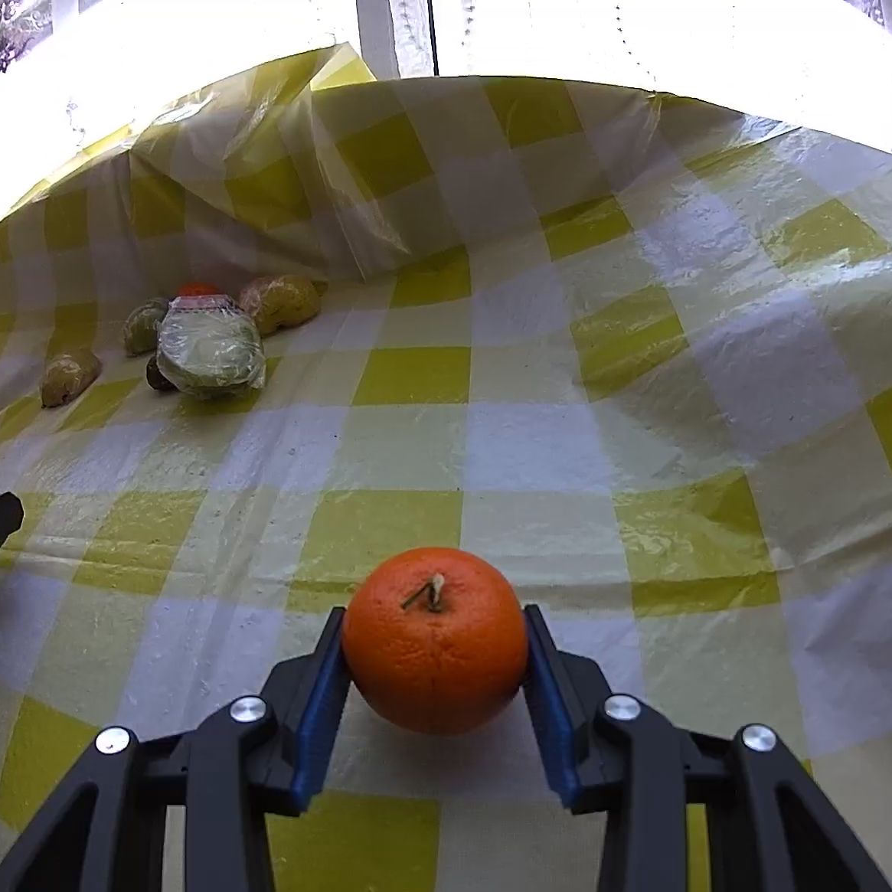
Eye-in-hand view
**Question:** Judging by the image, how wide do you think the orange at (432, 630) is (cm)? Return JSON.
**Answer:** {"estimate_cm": 4.0}

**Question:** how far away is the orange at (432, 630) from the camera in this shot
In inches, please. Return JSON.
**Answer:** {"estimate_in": 3.6}

